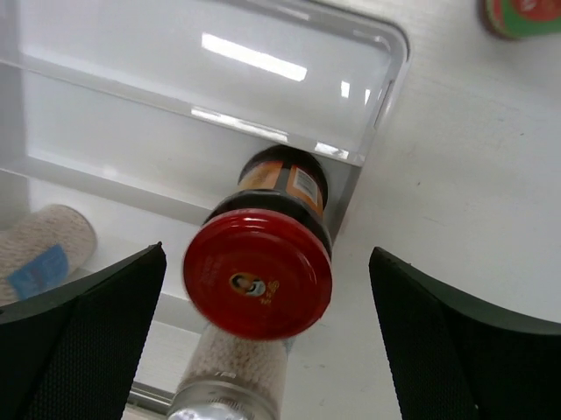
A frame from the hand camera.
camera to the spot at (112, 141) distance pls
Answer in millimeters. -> Roughly 272 millimeters from the viewpoint.
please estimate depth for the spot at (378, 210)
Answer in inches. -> It's 10.8 inches away.
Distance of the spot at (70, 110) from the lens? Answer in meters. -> 0.265 meters from the camera.
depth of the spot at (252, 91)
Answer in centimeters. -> 24.4 centimeters from the camera.
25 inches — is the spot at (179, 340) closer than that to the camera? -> yes
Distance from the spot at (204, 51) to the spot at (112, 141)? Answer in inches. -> 4.1 inches or so.
